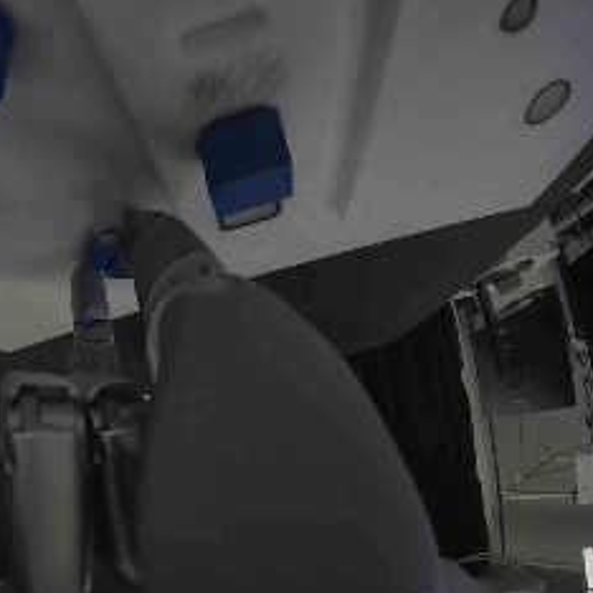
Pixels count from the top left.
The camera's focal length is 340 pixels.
[request] If I drew a straight line from the surface at (6, 193) to the surface at (406, 348), how long would it be?
[reply] They're about 1.424 m apart.
[request] How far off is the surface at (77, 155) from whoever took this picture?
[reply] Looks like 0.076 m.
[request] Next, the distance between the surface at (77, 155) and the surface at (444, 219).
[reply] approx 0.179 m
[request] Give me the range from the camera to the surface at (444, 219).
[reply] About 0.188 m from the camera.
[request] Looking at this photo, what's the depth of the surface at (211, 34)?
[reply] Looks like 0.065 m.
